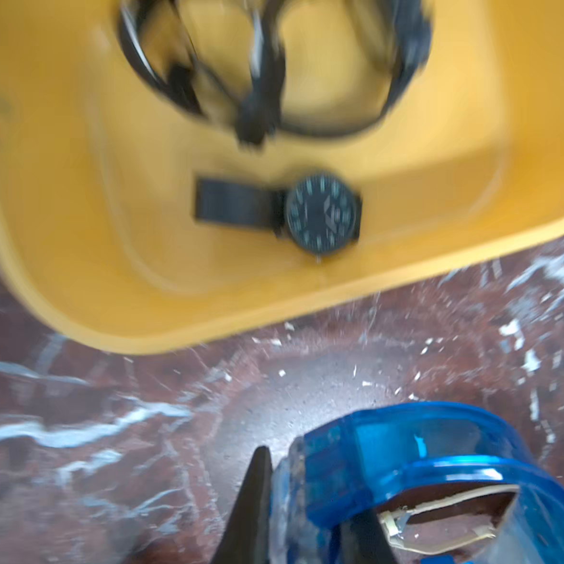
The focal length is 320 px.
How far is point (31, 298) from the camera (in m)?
0.11
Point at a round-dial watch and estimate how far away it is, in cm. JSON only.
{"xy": [323, 210], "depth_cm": 16.7}
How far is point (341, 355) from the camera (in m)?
0.19
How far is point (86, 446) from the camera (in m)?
0.18
